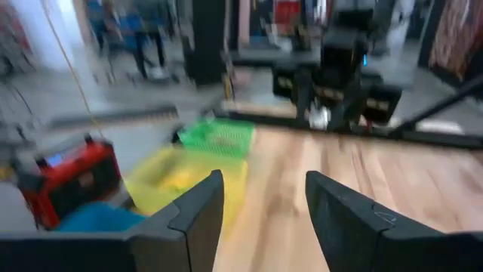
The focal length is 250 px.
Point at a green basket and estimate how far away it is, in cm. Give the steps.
Pixel: (220, 137)
Opposite edges: (185, 131), (250, 141)
Span in pixels = √((250 − 185)² + (141 − 131)²) = 66 px
True span ≈ 15.6 cm
Distance from the camera = focal length × true span ÷ span in pixels = 250 × 15.6 ÷ 66 = 59.1 cm
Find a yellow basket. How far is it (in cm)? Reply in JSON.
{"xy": [178, 167], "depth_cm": 50.7}
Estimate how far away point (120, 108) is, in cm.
341.5
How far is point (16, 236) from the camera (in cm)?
3.6
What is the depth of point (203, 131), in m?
0.642
